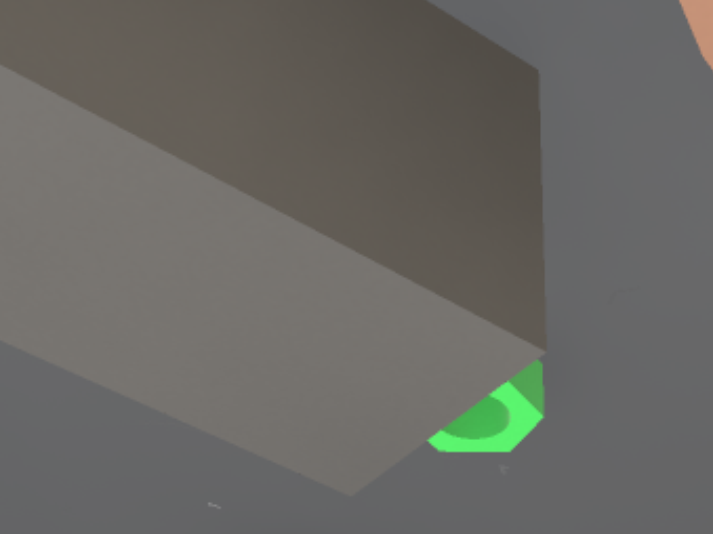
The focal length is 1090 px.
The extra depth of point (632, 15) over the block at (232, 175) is 0.03 m.
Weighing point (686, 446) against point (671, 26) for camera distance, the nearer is point (671, 26).
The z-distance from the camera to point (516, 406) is 0.17 m.
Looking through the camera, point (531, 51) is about 0.13 m away.
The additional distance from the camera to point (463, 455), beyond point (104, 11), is 0.10 m.
